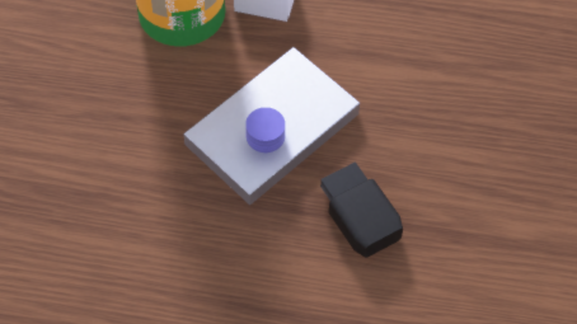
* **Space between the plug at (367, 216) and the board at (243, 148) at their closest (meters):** 0.02
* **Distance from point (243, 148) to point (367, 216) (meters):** 0.07
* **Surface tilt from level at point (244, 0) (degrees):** 90
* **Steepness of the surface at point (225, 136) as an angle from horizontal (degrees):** 0
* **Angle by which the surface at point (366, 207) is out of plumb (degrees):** 90
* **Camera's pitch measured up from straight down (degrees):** 30
